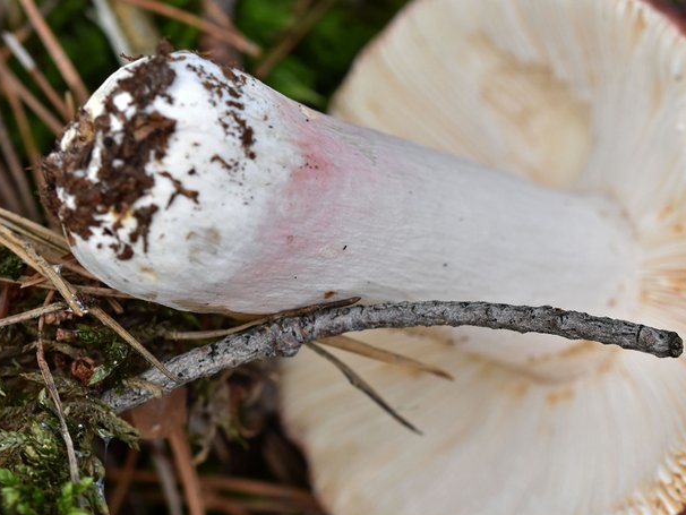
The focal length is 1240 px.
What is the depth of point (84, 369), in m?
0.163
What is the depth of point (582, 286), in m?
0.186
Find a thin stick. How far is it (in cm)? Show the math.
Pixel: (394, 315)
Edge pixels: (109, 396), (675, 333)
Size in pixels = √((675 - 109)² + (396 - 333)²) = 569 px
Actual size ≈ 7.2 cm
Depth = focal length × actual size / size in pixels = 1240 × 7.2 / 569 = 15.7 cm
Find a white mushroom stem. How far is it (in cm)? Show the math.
Pixel: (310, 206)
Edge pixels: (52, 161), (636, 260)
Size in pixels = √((636 - 52)² + (260 - 161)²) = 592 px
Actual size ≈ 7.1 cm
Depth = focal length × actual size / size in pixels = 1240 × 7.1 / 592 = 14.9 cm
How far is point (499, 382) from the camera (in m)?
0.205
